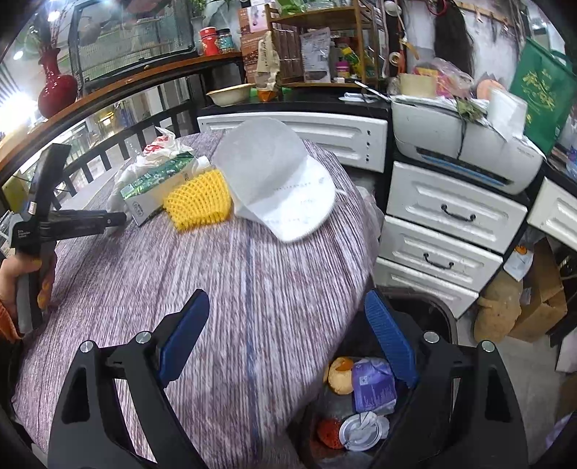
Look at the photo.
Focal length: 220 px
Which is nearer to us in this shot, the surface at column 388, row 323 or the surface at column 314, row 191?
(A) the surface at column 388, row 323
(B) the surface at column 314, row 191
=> A
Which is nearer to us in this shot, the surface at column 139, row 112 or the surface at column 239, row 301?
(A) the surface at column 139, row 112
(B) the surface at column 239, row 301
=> B
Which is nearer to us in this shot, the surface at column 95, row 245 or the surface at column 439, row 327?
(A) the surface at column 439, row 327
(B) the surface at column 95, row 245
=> B
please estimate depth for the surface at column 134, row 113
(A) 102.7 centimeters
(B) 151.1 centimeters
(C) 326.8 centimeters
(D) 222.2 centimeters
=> A
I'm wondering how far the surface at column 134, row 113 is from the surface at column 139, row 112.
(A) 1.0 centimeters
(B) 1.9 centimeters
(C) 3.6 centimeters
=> C
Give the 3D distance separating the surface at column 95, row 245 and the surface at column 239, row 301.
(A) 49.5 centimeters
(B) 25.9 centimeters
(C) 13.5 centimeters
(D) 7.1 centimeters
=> B
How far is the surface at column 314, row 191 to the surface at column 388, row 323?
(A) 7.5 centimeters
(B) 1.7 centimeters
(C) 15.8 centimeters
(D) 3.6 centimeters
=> C
